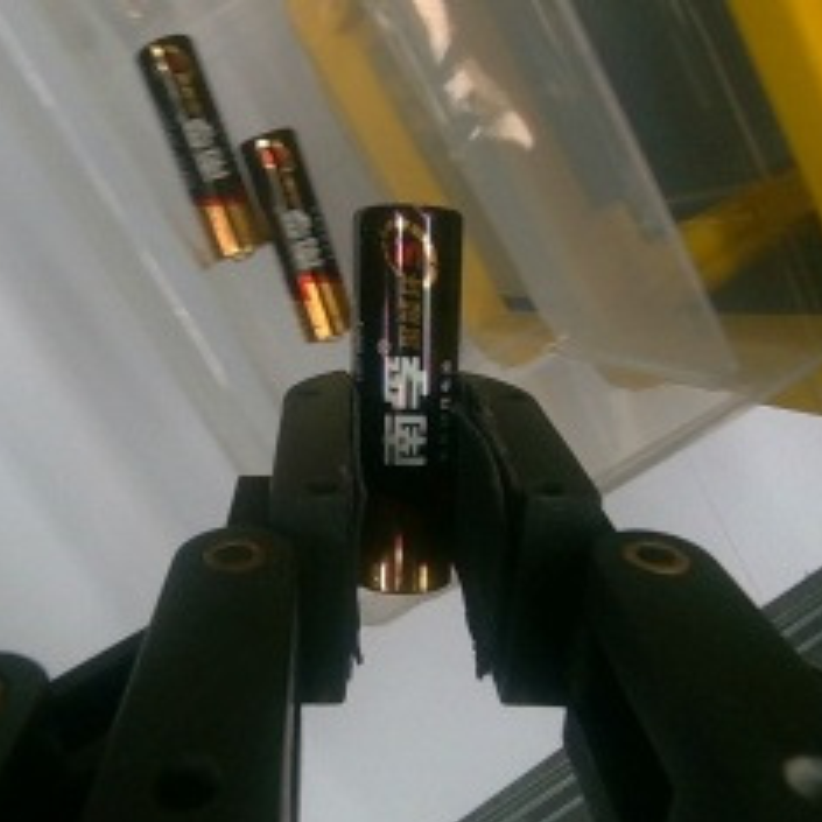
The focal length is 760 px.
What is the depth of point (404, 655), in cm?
34.1
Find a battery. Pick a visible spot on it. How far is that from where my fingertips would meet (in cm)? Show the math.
Where the fingertips would meet: at (401, 464), depth ≈ 11.2 cm
Battery: at (274, 148), depth ≈ 17.1 cm
Ahead = object depth − fingertip depth = 17.1 − 11.2 = 5.9 cm
Right of the fingertips ≈ -2.4 cm
Down from the fingertips ≈ -6.8 cm
Straight-line distance = √(ahead² + right² + down²) = √(5.9² + (-2.4)² + (-6.8)²) = 9.3 cm
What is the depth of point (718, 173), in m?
0.223
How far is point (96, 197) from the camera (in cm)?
29.1
